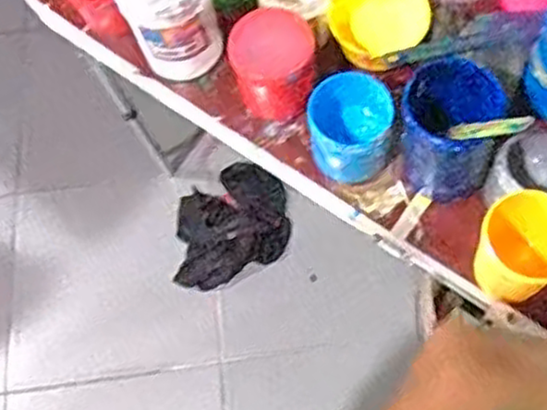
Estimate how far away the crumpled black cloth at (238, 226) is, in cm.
147.0
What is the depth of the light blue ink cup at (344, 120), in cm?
80.5
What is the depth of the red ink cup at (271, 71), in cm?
82.6
